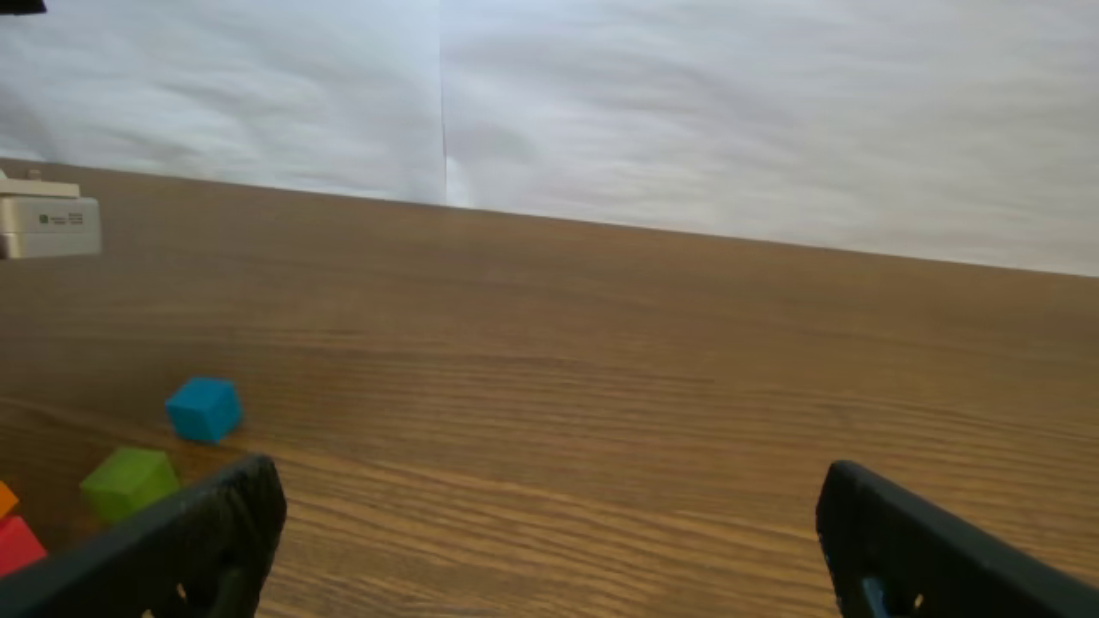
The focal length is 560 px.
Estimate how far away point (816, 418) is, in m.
0.378
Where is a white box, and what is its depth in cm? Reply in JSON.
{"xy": [48, 224], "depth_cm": 21.8}
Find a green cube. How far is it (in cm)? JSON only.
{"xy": [127, 481], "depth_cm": 27.1}
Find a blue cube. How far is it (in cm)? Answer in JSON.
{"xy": [203, 409], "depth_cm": 32.0}
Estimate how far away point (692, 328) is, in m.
0.466
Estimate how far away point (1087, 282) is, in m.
0.568
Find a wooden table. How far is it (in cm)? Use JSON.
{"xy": [689, 378], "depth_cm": 40.8}
